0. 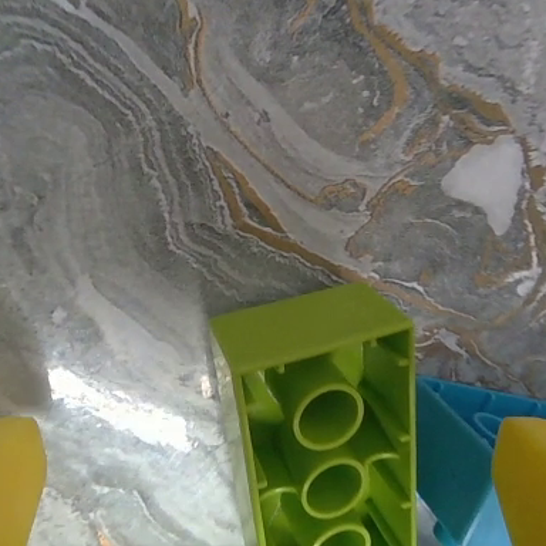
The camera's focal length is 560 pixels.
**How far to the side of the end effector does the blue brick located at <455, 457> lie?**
4 centimetres to the right

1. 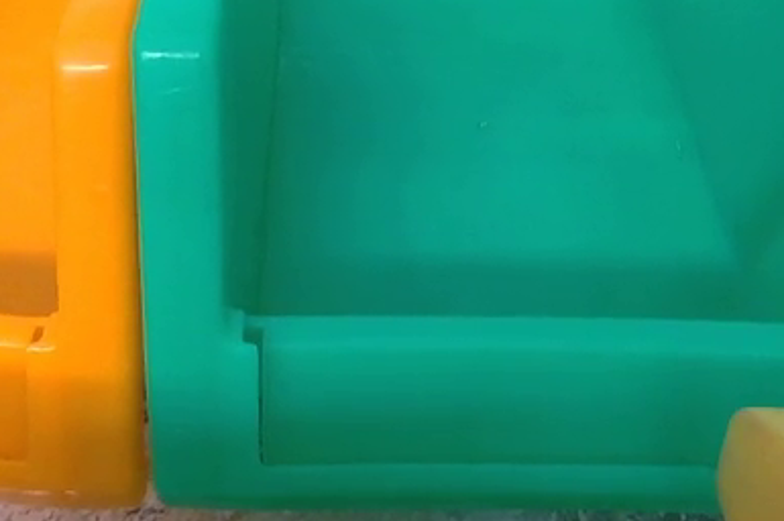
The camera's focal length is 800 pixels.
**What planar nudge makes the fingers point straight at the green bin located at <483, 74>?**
4 centimetres to the right, 1 centimetre up

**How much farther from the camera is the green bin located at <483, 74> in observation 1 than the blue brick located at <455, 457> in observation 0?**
9 centimetres

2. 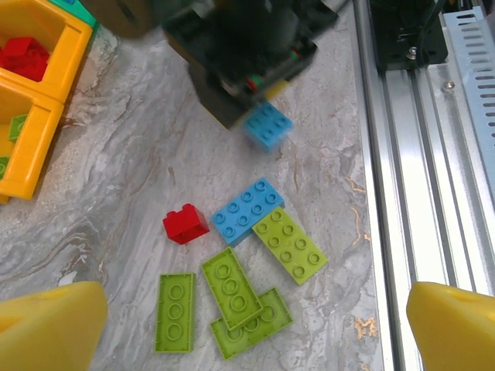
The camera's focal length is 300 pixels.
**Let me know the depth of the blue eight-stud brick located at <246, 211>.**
~27 centimetres

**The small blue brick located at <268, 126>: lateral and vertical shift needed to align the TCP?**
1 centimetre to the right, 0 centimetres up

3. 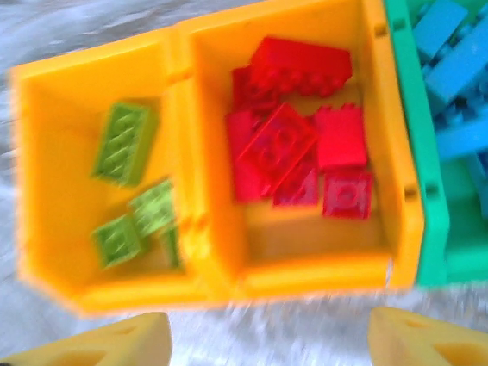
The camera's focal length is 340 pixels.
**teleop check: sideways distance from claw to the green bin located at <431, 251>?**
9 centimetres to the right

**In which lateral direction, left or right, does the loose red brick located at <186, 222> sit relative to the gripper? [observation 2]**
left

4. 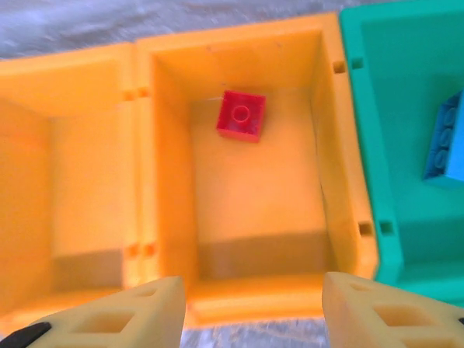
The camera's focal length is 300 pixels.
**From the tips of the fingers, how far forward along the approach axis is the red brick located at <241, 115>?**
~16 centimetres

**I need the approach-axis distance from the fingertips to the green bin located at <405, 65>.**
~16 centimetres

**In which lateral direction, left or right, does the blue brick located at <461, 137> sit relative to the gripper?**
right

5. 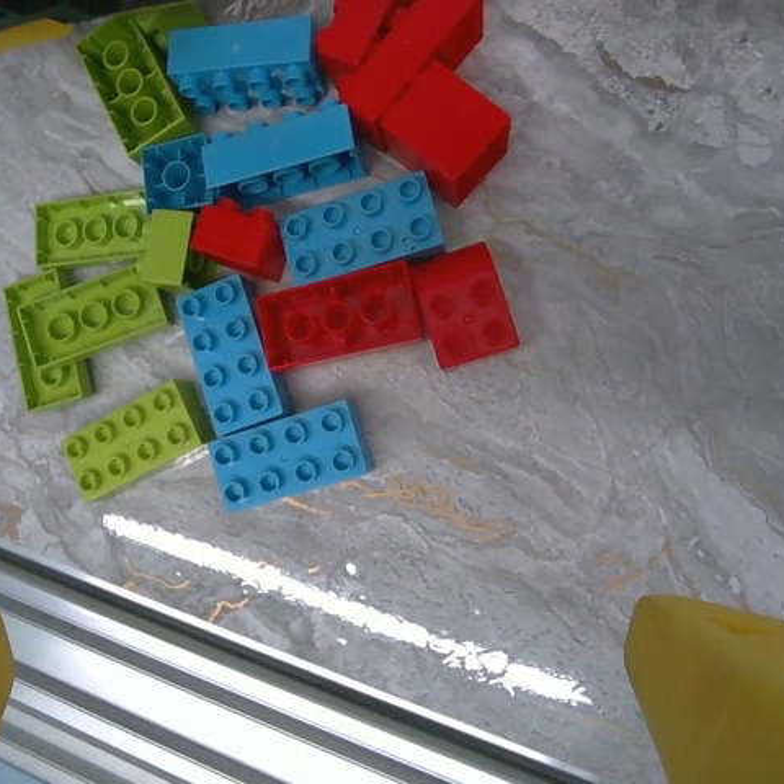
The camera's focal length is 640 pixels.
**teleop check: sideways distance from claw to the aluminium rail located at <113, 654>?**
10 centimetres to the left

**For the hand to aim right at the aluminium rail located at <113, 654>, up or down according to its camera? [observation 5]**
down

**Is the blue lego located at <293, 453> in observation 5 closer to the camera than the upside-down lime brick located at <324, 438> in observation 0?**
no

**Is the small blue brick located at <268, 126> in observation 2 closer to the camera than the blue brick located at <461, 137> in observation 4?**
no

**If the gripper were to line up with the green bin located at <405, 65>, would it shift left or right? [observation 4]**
right

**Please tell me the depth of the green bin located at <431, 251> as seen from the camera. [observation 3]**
~18 centimetres

